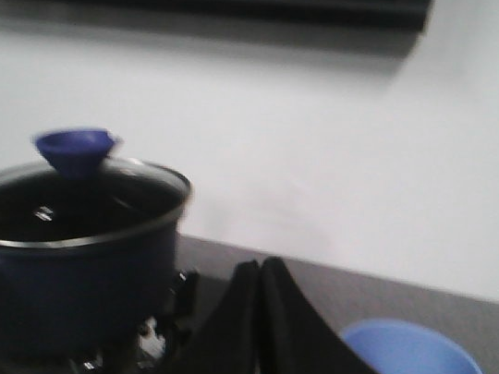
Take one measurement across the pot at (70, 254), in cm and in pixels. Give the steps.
Physical size ≈ 12.8 cm
Edges: (77, 175), (77, 352)
Size in the image = 352 - 175 = 177 px
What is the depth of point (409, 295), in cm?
52.8
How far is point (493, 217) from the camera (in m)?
0.527
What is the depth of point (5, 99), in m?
0.677
